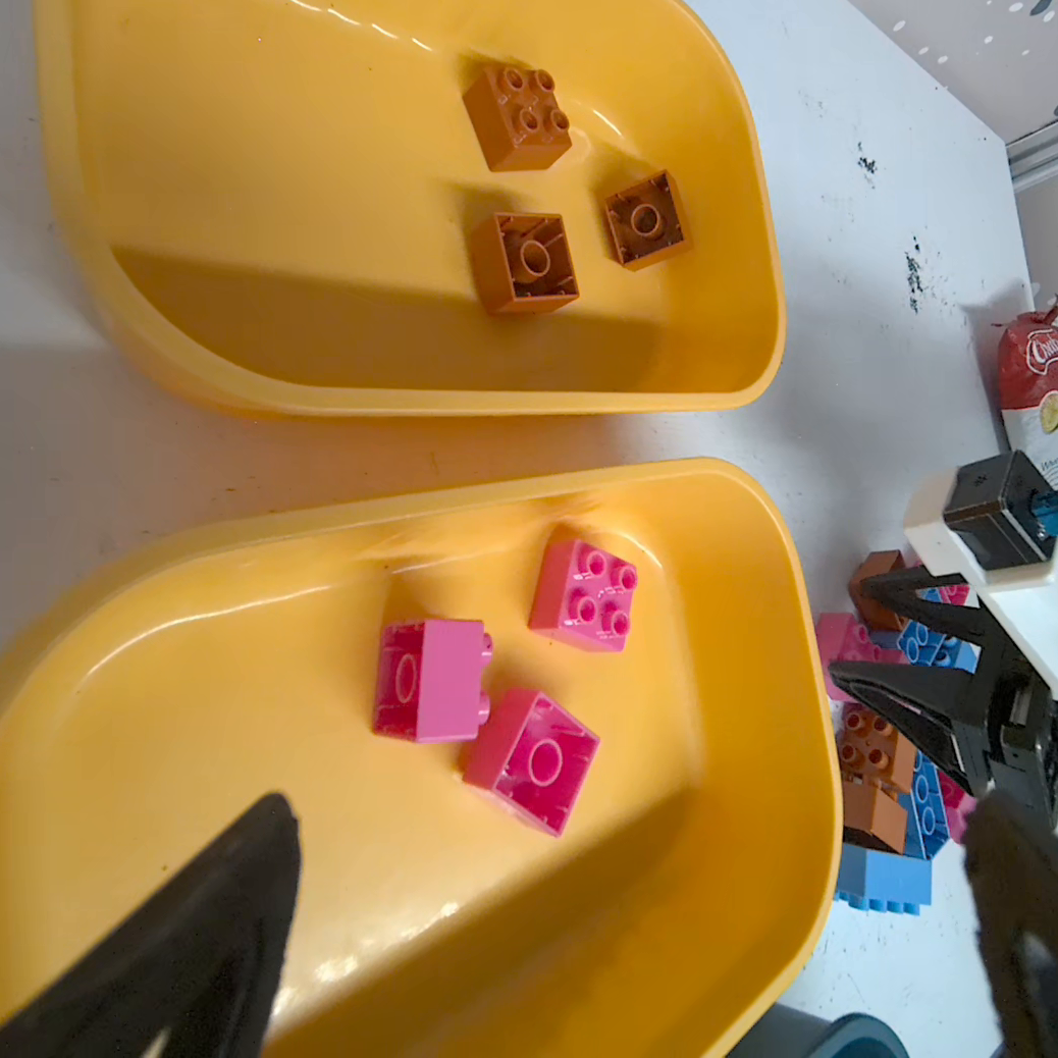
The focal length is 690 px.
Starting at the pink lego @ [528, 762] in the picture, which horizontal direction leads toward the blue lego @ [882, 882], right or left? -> Right.
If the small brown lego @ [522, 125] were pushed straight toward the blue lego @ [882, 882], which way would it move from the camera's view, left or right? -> Right.
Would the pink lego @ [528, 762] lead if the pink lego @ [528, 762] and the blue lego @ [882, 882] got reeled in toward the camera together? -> Yes.
